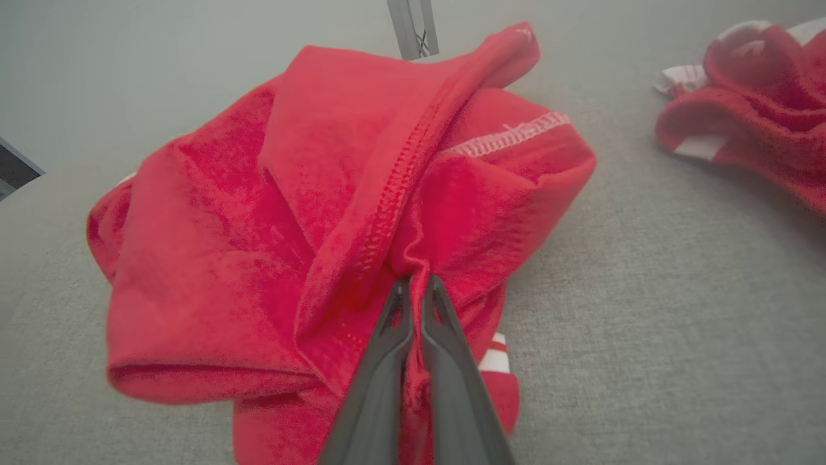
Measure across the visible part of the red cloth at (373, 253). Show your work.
True size ~ 15.3 cm
Endpoints: (111, 282), (546, 235)
Size in pixels = sqrt((546 - 111)**2 + (282 - 235)**2) = 438 px
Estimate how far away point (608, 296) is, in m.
0.13
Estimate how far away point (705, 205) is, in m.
0.14
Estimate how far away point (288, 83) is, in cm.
12.8
